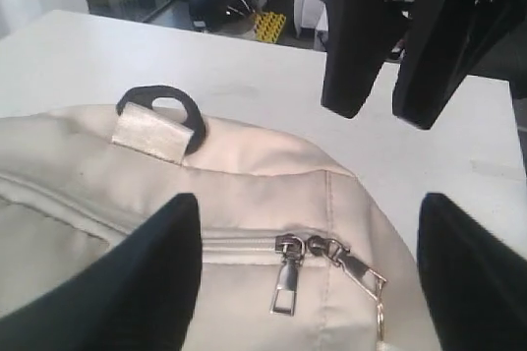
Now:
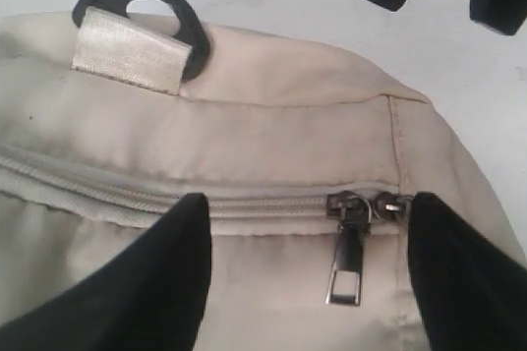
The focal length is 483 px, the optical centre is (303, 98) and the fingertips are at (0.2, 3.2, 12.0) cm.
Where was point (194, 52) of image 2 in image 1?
[194, 135]
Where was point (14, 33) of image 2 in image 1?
[75, 118]
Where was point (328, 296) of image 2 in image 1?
[272, 307]
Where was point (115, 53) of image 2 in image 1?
[141, 134]
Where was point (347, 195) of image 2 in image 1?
[289, 236]
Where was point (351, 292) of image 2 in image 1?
[288, 305]
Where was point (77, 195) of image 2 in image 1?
[107, 227]
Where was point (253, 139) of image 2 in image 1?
[230, 197]
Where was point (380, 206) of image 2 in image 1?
[311, 245]
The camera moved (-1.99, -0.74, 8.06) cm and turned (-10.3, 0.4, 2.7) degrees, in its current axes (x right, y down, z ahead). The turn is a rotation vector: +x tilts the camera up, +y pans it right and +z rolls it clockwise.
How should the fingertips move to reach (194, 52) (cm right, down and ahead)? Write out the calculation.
In image 1: (194, 135)
Lens distortion: small
Without the rotation = (194, 135) rotated by (10.3, -0.4, -2.7) degrees = (190, 53)
Parallax in x = 190 - 194 = -4 px, too small to triangulate
Depth ~ 17.2 cm
Right of the camera = (x - centre x) * depth / focal length = (194 - 303) * 17.2 / 483 = -3.9 cm
Down from the camera = (y - centre y) * depth / focal length = (52 - 98) * 17.2 / 483 = -1.6 cm
Offset = (right, down, depth) - fingertips = (-3.9, -1.6, 17.2) - (0.2, 3.2, 12.0) = (-4.1, -4.8, 5.2) cm
Between the fingers? no
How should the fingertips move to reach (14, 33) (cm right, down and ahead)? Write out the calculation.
In image 1: (75, 118)
Lens distortion: small
Without the rotation = (75, 118) rotated by (10.3, -0.4, -2.7) degrees = (68, 42)
Parallax in x = 68 - 14 = 54 px
Pixels from centre = 68 - 303 = -235 px
Depth = (focal length * move right - pixels from centre * move ahead) / parallax = (483 * (-1.99) - (-235) * 8.06) / 54 = (-961.17 - (-1894.1)) / 54 = 932.93 / 54 = 17.3 cm
Right of the camera = (x - centre x) * depth / focal length = (14 - 303) * 17.3 / 483 = -10.4 cm
Down from the camera = (y - centre y) * depth / focal length = (33 - 98) * 17.3 / 483 = -2.3 cm
Offset = (right, down, depth) - fingertips = (-10.4, -2.3, 17.3) - (0.2, 3.2, 12.0) = (-10.6, -5.5, 5.3) cm
Between the fingers? no
